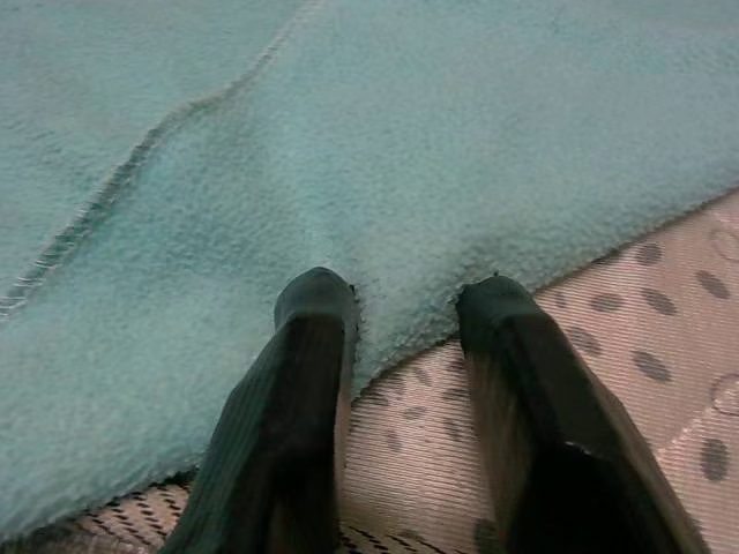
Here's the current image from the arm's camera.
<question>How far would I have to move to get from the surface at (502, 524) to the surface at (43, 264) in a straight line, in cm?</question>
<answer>Roughly 10.2 cm.</answer>
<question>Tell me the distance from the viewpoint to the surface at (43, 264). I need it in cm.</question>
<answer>Roughly 9.9 cm.</answer>
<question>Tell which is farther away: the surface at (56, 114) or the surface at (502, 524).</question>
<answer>The surface at (56, 114).</answer>
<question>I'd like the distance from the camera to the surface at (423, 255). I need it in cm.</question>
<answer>Roughly 10.0 cm.</answer>
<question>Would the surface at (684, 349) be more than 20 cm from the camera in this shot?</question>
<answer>No.</answer>
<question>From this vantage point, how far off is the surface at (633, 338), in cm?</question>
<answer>Roughly 9.6 cm.</answer>
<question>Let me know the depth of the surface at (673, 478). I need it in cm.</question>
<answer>Roughly 8.5 cm.</answer>
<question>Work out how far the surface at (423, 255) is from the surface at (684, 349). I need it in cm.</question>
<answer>Roughly 5.6 cm.</answer>
